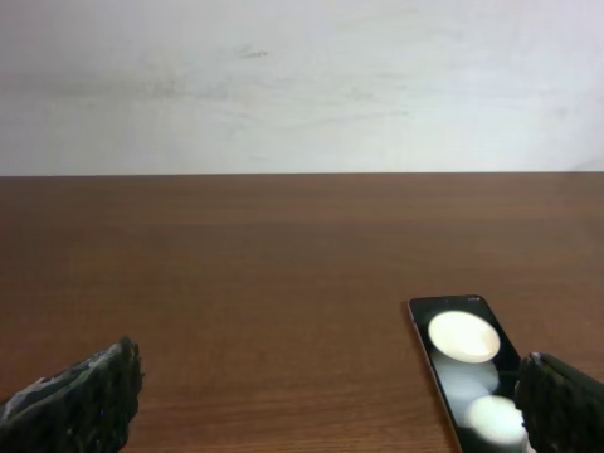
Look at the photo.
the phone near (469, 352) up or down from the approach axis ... down
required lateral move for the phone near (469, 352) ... right
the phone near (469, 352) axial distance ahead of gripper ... 167 millimetres
